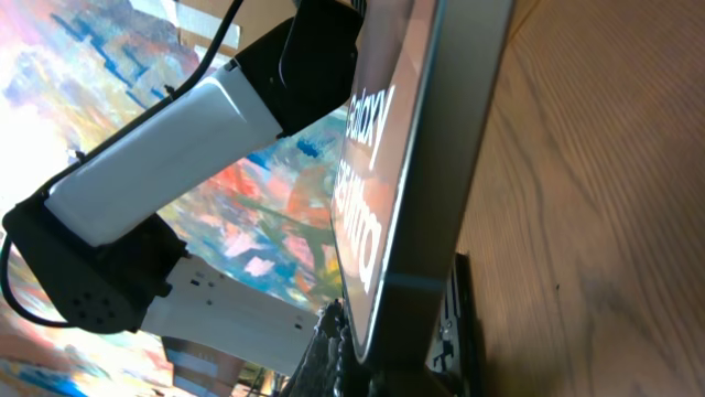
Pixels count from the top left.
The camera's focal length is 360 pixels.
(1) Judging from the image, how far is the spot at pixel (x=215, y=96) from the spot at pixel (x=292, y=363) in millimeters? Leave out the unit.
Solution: 247
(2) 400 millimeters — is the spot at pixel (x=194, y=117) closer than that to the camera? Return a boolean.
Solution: True
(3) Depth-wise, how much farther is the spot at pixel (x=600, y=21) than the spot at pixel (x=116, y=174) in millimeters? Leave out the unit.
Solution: 186
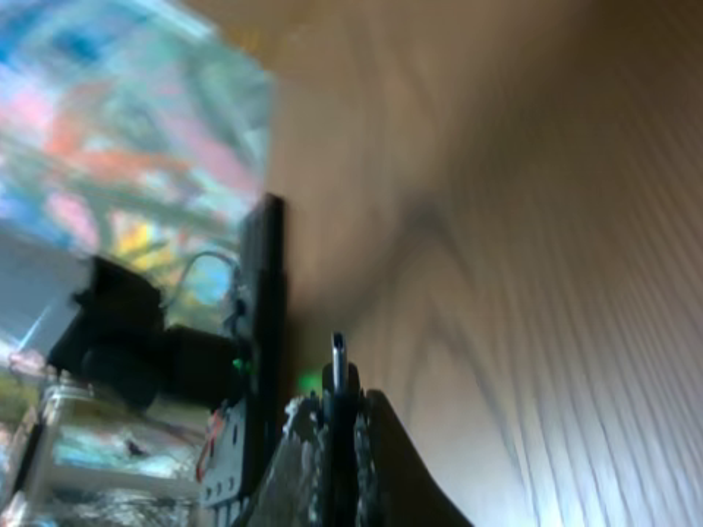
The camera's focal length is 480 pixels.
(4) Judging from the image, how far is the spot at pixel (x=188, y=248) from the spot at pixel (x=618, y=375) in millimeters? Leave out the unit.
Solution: 1102
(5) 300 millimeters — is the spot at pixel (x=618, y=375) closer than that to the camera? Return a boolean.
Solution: True
